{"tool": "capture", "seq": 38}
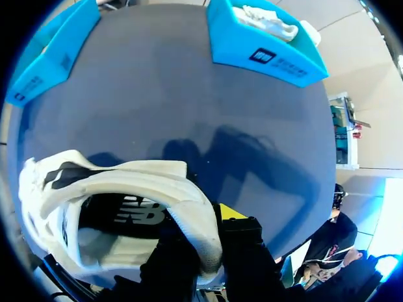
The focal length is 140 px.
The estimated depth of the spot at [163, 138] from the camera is 26.0 centimetres.
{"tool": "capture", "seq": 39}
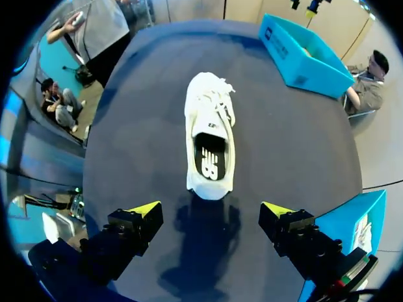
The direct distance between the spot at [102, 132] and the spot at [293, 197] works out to 54.1 centimetres.
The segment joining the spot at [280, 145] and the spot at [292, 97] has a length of 18.4 centimetres.
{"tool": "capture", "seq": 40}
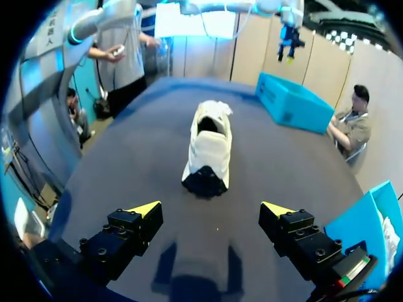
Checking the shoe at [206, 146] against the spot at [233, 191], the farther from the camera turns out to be the spot at [233, 191].
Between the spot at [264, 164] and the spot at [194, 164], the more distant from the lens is the spot at [264, 164].
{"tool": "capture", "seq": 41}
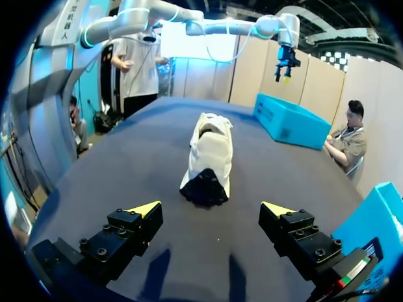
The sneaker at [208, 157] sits 18.7 centimetres from the camera.
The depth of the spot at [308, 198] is 23.9 centimetres.
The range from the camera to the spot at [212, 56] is 156.4 centimetres.
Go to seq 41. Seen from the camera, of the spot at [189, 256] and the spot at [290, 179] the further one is the spot at [290, 179].
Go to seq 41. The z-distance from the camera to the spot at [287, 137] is 47.3 centimetres.
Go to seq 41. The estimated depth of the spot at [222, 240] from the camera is 17.1 centimetres.
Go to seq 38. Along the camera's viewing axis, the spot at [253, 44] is 21.2 centimetres out.
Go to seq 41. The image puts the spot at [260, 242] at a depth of 16.4 centimetres.
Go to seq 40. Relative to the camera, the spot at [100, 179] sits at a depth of 25.5 centimetres.
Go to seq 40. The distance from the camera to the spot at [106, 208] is 20.7 centimetres.
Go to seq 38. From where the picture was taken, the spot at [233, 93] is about 30.2 centimetres away.
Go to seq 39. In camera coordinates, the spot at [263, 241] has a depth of 23.2 centimetres.
